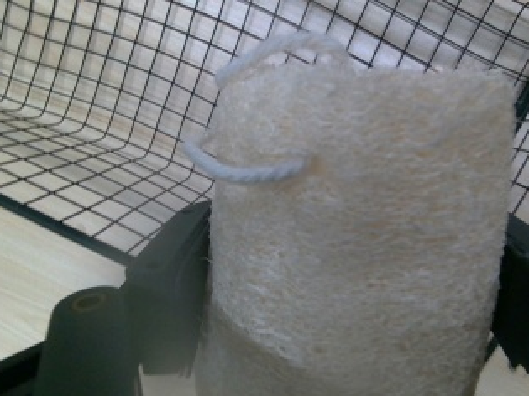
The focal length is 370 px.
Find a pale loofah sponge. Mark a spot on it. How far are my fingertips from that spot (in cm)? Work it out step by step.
Where the fingertips would meet: pixel (333, 222), depth ~ 11.2 cm
Pale loofah sponge: pixel (358, 245), depth ~ 6.1 cm
Ahead = object depth - fingertip depth = 6.1 - 11.2 = -5.1 cm
Right of the fingertips ~ 0.0 cm
Down from the fingertips ~ 0.1 cm
Distance = sqrt(ahead**2 + right**2 + down**2) = sqrt((-5.1)**2 + 0.0**2 + 0.1**2) = 5.1 cm
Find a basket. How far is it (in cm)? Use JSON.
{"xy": [84, 88], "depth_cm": 20.0}
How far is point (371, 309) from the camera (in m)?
0.063
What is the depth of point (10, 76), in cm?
20.6
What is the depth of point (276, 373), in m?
0.068
